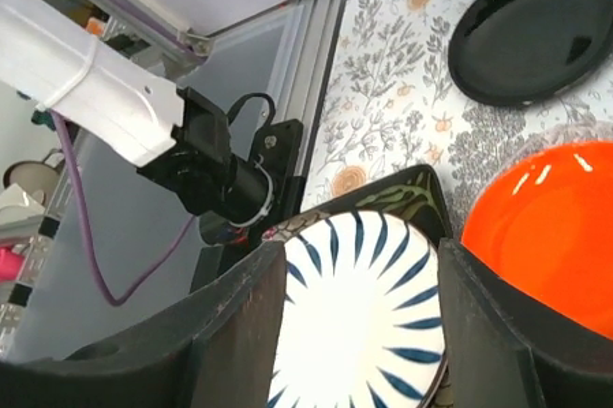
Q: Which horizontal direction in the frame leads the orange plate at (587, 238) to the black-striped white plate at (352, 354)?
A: Left
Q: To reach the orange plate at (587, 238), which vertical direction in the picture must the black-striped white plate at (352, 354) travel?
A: Up
